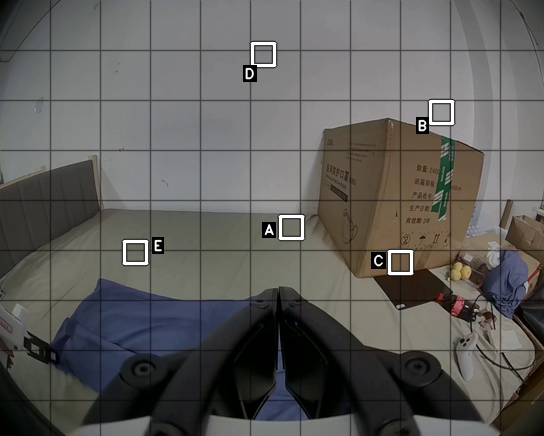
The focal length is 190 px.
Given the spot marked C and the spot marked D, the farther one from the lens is the spot marked D.
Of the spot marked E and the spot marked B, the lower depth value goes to the spot marked E.
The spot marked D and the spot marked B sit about 127.7 cm from each other.
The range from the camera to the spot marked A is 93.9 cm.
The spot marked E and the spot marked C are 98.6 cm apart.
